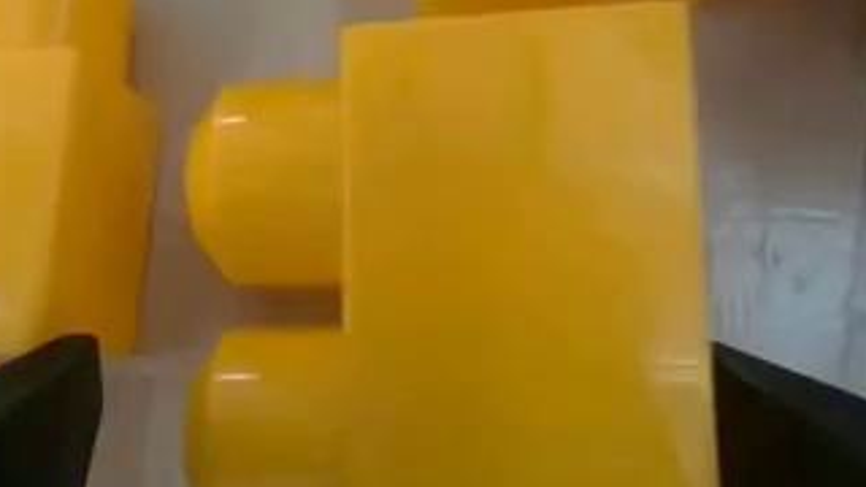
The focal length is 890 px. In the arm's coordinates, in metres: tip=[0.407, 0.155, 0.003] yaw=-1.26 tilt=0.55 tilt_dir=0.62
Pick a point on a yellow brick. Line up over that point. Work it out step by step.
Yellow brick: at (499, 312)
Spot straight below the gripper: (395, 371)
Gap right in the image ≈ 0.012 m
Gap up in the image ≈ 0.006 m
Image right, in the arm's axes = (cos(yaw), sin(yaw)) = (cos(-1.26), sin(-1.26)) = (0.306, -0.952)
Image up, in the arm's axes = (-sin(yaw), cos(yaw)) = (0.952, 0.306)
Move = gap right · image right + gap up · image up = 0.012 · (0.306, -0.952) + 0.006 · (0.952, 0.306) = (0.009, -0.010) m
Target = tip + move = (0.407, 0.155) + (0.009, -0.010) = (0.416, 0.145) m
Distance to move = √(0.009² + (-0.010)²) = 0.013 m
Lined up before the move (within 0.02 m)? 0.013 < 0.02, so yes
